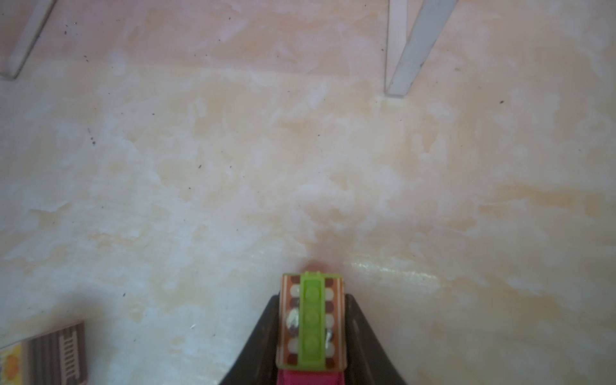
the surface at (560, 209) distance to camera: 0.11 m
far object the pink-based car at pixel (311, 317) vs the surface at (451, 155): the surface at (451, 155)
the surface at (272, 269) distance to camera: 0.12 m
